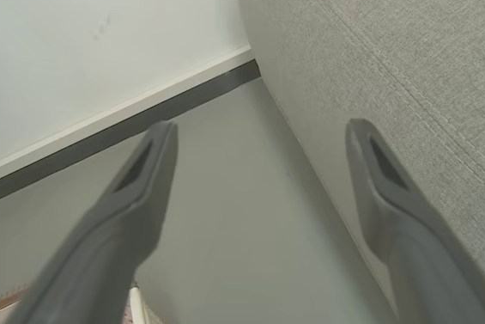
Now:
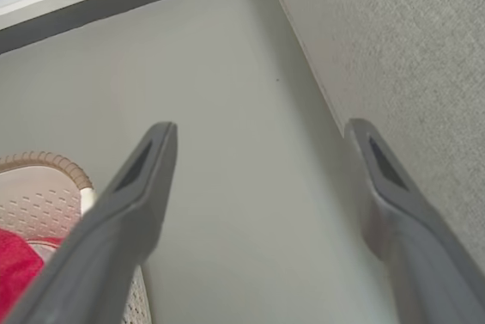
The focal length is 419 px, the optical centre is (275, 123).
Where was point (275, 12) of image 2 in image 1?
[279, 114]
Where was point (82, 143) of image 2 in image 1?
hidden
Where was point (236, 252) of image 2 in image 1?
out of view
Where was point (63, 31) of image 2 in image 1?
[100, 150]
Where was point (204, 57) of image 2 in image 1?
[222, 159]
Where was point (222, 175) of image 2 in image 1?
[247, 265]
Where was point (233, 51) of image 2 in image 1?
[247, 152]
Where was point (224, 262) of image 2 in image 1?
out of view
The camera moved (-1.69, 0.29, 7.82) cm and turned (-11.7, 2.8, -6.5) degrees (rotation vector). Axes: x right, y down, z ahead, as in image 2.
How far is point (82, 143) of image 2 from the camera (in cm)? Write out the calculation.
Match in image 1: hidden, so can't triangulate
Estimated depth ≈ 55.3 cm
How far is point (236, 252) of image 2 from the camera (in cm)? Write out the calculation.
Match in image 1: out of view, so can't triangulate
Estimated depth ≈ 45.6 cm
